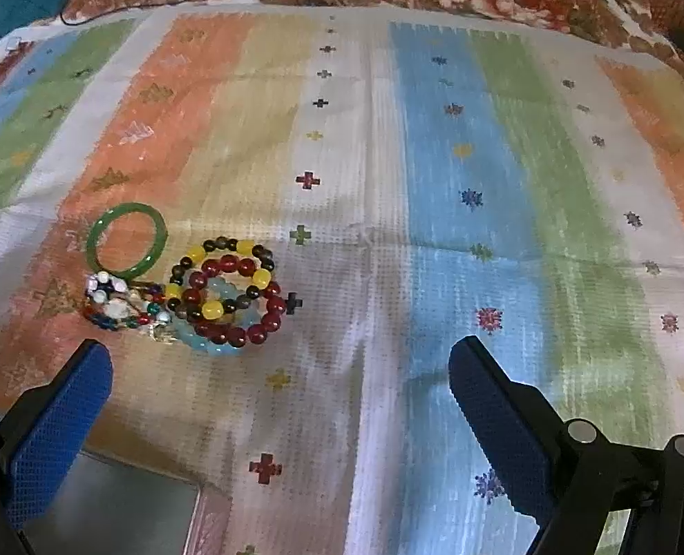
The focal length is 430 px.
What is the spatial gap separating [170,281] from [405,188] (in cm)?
20.6

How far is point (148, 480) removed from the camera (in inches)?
6.70

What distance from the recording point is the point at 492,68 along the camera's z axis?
0.475 m

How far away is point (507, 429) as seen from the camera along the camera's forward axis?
0.086 m

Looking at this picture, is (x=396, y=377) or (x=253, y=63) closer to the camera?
(x=396, y=377)

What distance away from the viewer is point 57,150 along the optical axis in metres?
0.369

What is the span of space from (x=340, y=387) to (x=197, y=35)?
1.635ft

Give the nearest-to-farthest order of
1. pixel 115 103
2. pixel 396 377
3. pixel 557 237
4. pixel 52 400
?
pixel 52 400 → pixel 396 377 → pixel 557 237 → pixel 115 103

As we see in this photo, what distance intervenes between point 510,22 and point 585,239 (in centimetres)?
43.3

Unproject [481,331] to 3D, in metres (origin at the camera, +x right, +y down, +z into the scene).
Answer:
(0.100, 0.040, 0.290)

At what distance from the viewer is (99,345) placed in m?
0.100

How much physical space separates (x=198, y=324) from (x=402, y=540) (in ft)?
0.631

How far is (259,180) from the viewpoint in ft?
1.156

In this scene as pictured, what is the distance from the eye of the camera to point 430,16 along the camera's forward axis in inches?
21.61

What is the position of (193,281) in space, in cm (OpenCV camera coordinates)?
(-10.4, 0.4, 28.9)

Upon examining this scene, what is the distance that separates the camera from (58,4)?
564mm

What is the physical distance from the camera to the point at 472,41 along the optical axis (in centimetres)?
51.2

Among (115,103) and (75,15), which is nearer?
(115,103)

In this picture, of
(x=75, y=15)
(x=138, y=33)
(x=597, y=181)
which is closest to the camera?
(x=597, y=181)

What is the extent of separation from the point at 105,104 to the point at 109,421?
0.363m

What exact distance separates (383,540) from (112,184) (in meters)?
0.366

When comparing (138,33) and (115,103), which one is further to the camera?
(138,33)

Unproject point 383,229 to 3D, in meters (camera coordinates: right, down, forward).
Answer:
(0.033, -0.037, 0.331)
